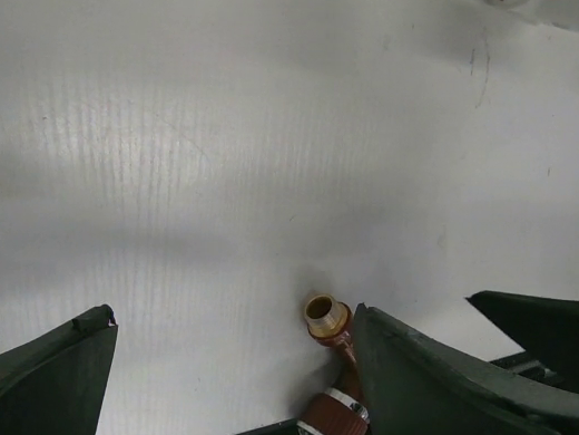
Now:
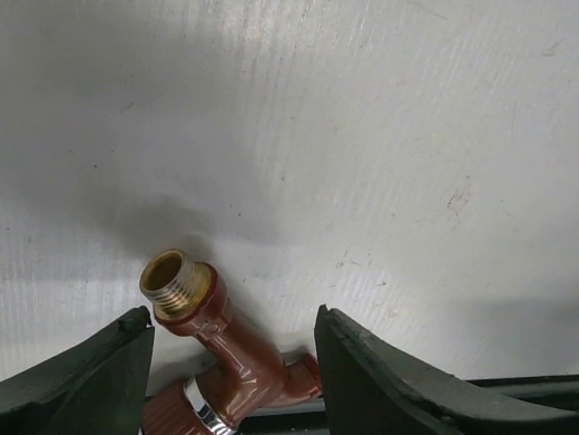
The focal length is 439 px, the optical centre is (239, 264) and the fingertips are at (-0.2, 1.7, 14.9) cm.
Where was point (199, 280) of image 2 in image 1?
[341, 312]
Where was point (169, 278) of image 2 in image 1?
[325, 311]
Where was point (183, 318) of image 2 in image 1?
[333, 335]
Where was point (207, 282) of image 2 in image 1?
[345, 313]
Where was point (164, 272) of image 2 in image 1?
[318, 308]
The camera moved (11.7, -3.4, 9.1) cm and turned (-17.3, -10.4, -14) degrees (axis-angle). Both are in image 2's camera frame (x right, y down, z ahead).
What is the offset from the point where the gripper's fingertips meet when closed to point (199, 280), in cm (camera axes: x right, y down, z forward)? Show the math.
Same point in image 1: (341, 312)
Lens distortion: small
Corrected for the turn = (341, 312) rotated by (17.3, 10.4, 14) degrees = (431, 213)
Disparity in x = 431 - 199 = 232 px
Pixels from centre = 431 - 239 = 192 px
Depth = (focal length * move right - pixels from centre * move ahead) / disparity = (439 * 11.7 - 192 * 9.1) / 232 = (5136.3 - 1747.2) / 232 = 3389.1 / 232 = 14.6 cm
Right of the camera = (x - centre x) * depth / focal length = (199 - 239) * 14.6 / 439 = -1.3 cm
Down from the camera = (y - centre y) * depth / focal length = (280 - 264) * 14.6 / 439 = 0.5 cm
Offset = (right, down, depth) - fingertips = (-1.3, 0.5, 14.6) - (-0.2, 1.7, 14.9) = (-1.1, -1.2, -0.3) cm
Between the fingers? maybe
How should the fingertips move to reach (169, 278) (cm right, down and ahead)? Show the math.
Same point in image 1: (325, 311)
Lens distortion: small
Corrected for the turn = (325, 311) rotated by (17.3, 10.4, 14) degrees = (414, 208)
Disparity in x = 414 - 169 = 245 px
Pixels from centre = 414 - 239 = 175 px
Depth = (focal length * move right - pixels from centre * move ahead) / disparity = (439 * 11.7 - 175 * 9.1) / 245 = (5136.3 - 1592.5) / 245 = 3543.8 / 245 = 14.5 cm
Right of the camera = (x - centre x) * depth / focal length = (169 - 239) * 14.5 / 439 = -2.3 cm
Down from the camera = (y - centre y) * depth / focal length = (278 - 264) * 14.5 / 439 = 0.5 cm
Offset = (right, down, depth) - fingertips = (-2.3, 0.5, 14.5) - (-0.2, 1.7, 14.9) = (-2.1, -1.2, -0.4) cm
Between the fingers? maybe
